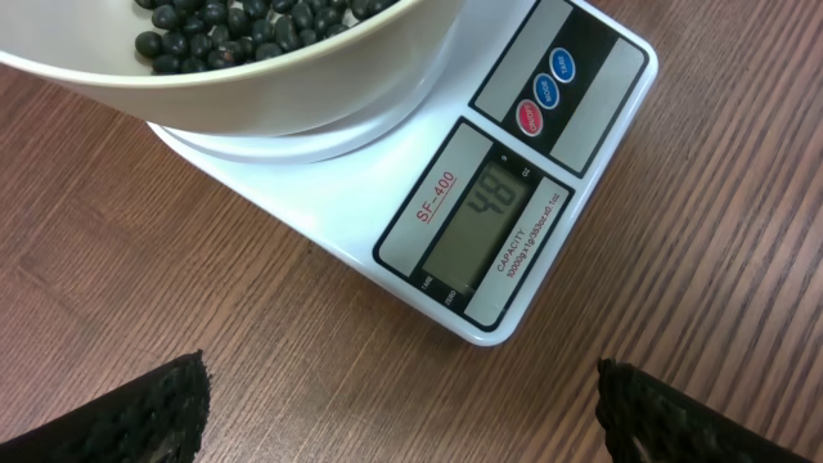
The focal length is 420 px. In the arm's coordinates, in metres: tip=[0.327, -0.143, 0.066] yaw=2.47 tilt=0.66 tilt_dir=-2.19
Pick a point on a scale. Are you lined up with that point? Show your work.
Scale: pixel (435, 187)
Where the gripper would land, going straight down: (417, 353)
Error right in the picture ≈ 0.007 m
Error up in the picture ≈ 0.065 m
Picture right, in the arm's axes = (cos(yaw), sin(yaw)) = (cos(2.47), sin(2.47)) = (-0.783, 0.622)
Picture up, in the arm's axes = (-sin(yaw), cos(yaw)) = (-0.622, -0.783)
Move = error right × picture right + error up × picture up = 0.007 × (-0.783, 0.622) + 0.065 × (-0.622, -0.783) = (-0.046, -0.047) m
New position = tip + move = (0.327, -0.143) + (-0.046, -0.047) = (0.281, -0.190) m
Length of the move = √((-0.046)² + (-0.047)²) = 0.066 m
Lined up (within 0.02 m)? 0.066 ≥ 0.02, so no
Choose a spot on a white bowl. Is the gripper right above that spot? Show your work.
White bowl: pixel (280, 95)
Where the gripper would land, going straight down: (417, 353)
Error right in the picture ≈ -0.029 m
Error up in the picture ≈ 0.064 m
Picture right, in the arm's axes = (cos(yaw), sin(yaw)) = (cos(2.47), sin(2.47)) = (-0.783, 0.622)
Picture up, in the arm's axes = (-sin(yaw), cos(yaw)) = (-0.622, -0.783)
Move = error right × picture right + error up × picture up = -0.029 × (-0.783, 0.622) + 0.064 × (-0.622, -0.783) = (-0.017, -0.068) m
New position = tip + move = (0.327, -0.143) + (-0.017, -0.068) = (0.310, -0.211) m
Length of the move = √((-0.017)² + (-0.068)²) = 0.070 m
Lined up (within 0.02 m)? 0.070 ≥ 0.02, so no
